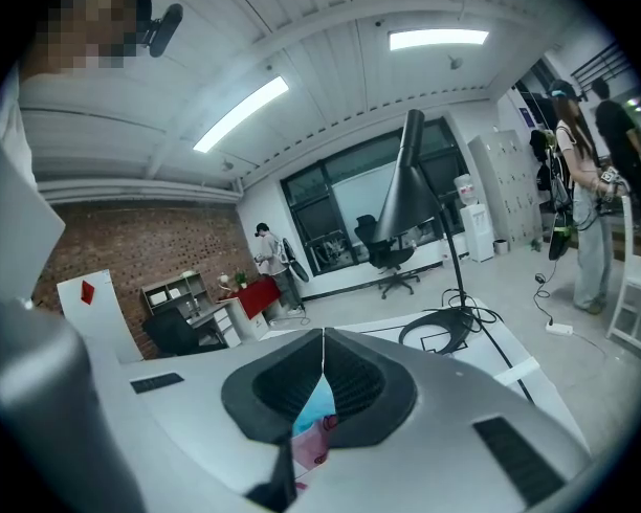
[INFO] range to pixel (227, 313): 215 cm
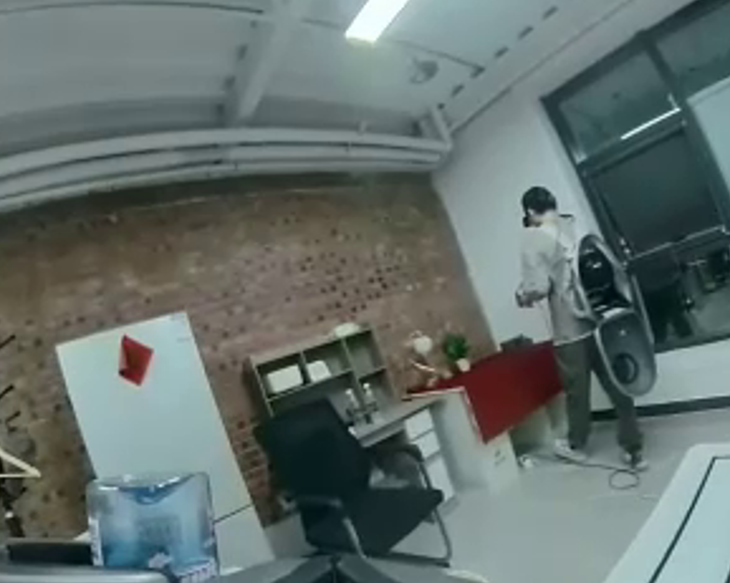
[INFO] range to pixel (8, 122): 152 cm
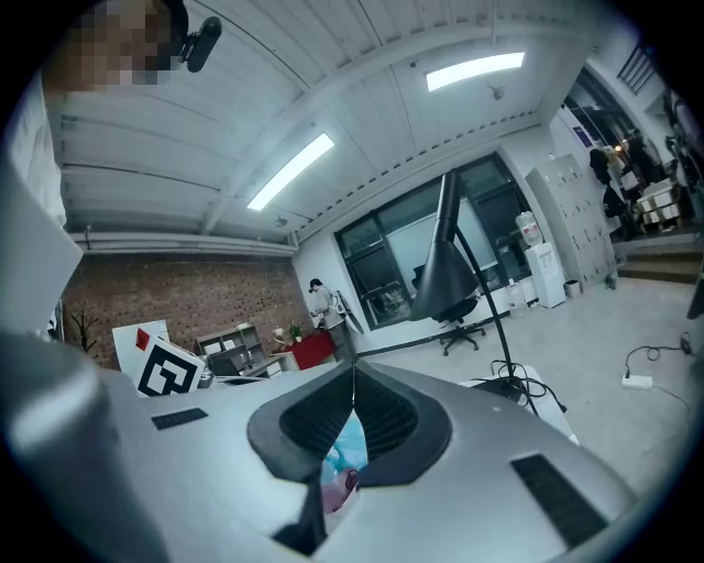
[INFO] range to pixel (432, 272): 30 cm
